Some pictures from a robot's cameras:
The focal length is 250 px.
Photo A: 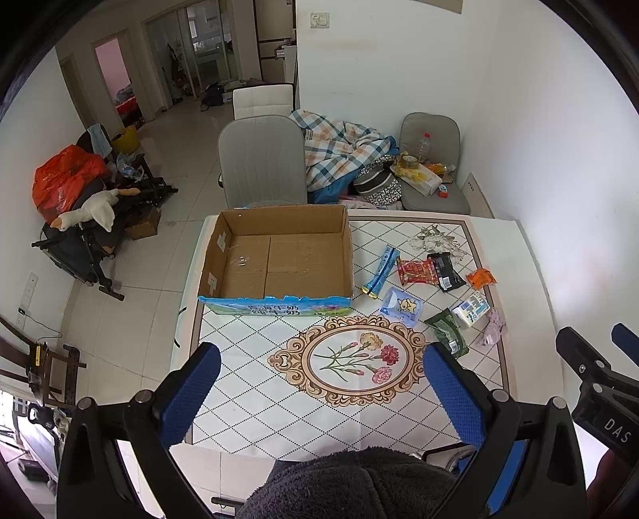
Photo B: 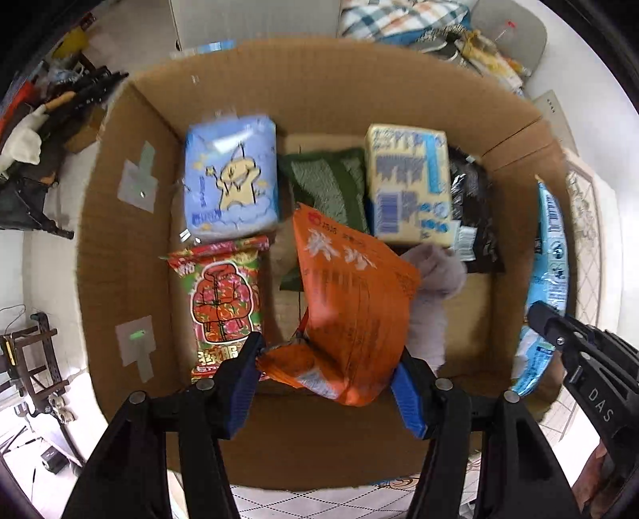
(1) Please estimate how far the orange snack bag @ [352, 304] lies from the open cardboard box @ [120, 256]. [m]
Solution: 0.15 m.
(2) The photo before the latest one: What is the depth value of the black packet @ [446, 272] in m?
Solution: 0.61 m.
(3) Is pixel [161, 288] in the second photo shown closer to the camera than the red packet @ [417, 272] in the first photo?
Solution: Yep.
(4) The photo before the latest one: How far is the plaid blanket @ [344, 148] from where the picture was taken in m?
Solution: 1.13 m.
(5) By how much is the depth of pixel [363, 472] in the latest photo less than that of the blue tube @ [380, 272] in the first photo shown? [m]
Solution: 0.50 m.
